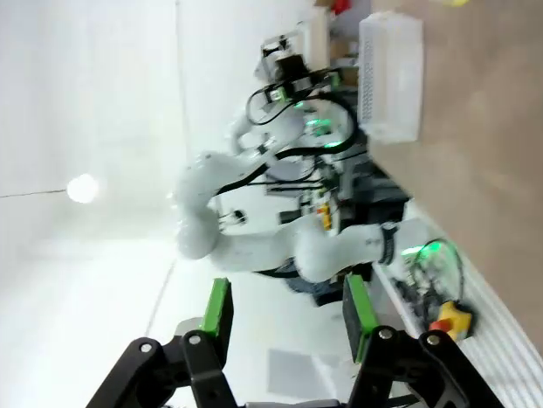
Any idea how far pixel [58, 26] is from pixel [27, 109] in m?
1.35 m
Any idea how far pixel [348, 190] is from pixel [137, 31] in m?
3.82 m
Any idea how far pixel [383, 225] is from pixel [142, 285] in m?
3.13 m
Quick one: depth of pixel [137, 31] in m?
3.75 m
